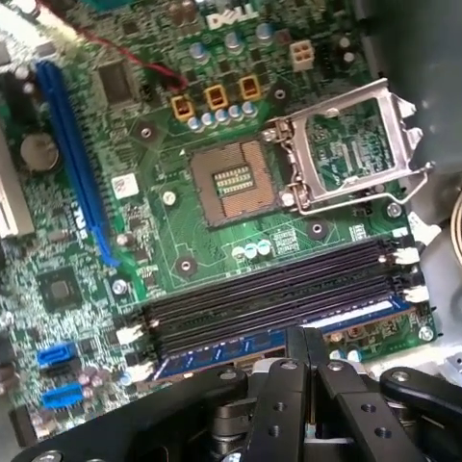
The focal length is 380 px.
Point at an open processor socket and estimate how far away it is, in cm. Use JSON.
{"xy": [233, 177], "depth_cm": 20.5}
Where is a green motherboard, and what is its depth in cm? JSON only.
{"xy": [162, 232], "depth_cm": 20.7}
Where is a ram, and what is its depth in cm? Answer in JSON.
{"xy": [248, 345], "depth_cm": 19.3}
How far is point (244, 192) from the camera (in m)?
0.20
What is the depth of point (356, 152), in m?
0.20
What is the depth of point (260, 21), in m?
0.20
